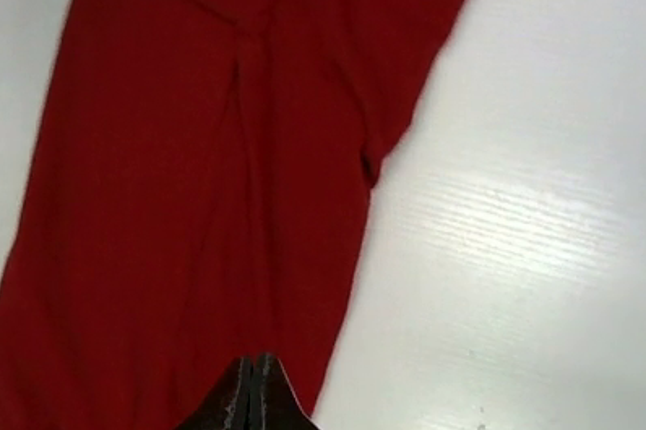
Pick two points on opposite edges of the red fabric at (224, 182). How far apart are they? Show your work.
Physical size ≈ 21.4 cm
Edges: (40, 132), (366, 221)
Size in the image = √((366 − 40)² + (221 − 132)²) = 338 px
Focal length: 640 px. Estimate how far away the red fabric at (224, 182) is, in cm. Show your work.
Depth = focal length × physical size / size in the image = 640 × 21.4 / 338 = 40.5 cm
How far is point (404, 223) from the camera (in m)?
0.381
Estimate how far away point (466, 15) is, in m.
0.366
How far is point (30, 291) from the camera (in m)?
0.417
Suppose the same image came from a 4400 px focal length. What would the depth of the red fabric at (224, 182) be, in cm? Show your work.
Depth = focal length × physical size / size in the image = 4400 × 21.4 / 338 = 278.6 cm
